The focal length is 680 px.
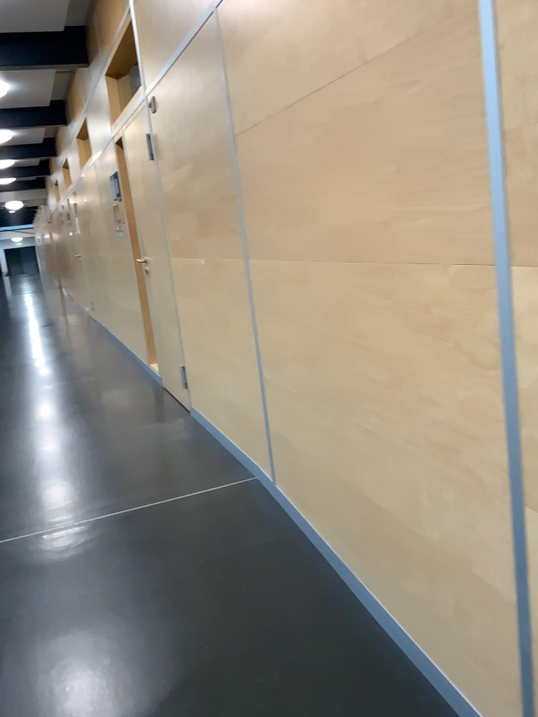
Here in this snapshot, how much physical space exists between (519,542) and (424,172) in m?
0.83

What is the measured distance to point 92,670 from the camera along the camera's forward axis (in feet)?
6.88

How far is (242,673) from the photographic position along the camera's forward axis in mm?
2036

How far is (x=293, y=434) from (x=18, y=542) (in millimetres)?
1284

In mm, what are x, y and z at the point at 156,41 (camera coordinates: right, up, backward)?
(-619, 1735, -3659)

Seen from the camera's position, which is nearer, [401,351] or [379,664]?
[401,351]

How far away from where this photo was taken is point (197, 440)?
4025mm

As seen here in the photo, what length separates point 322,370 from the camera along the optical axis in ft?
7.55

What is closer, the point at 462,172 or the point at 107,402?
the point at 462,172

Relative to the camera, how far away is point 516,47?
118 cm

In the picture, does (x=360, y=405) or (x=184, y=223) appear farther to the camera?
(x=184, y=223)

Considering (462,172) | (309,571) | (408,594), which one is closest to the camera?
(462,172)

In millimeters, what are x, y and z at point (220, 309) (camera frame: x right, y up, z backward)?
(-245, 244, -3380)

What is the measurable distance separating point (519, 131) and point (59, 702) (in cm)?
191

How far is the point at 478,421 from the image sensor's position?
1492 millimetres

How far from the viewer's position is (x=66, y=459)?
386cm

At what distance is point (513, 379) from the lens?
1355mm

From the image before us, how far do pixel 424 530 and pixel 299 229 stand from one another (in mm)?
1037

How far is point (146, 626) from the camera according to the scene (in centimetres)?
228

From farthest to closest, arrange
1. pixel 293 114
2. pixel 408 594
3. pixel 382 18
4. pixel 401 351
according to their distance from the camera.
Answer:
pixel 293 114 → pixel 408 594 → pixel 401 351 → pixel 382 18

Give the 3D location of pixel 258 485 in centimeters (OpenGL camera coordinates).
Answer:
(-5, -60, -324)

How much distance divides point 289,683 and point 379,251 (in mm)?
1249

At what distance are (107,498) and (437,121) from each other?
96.4 inches
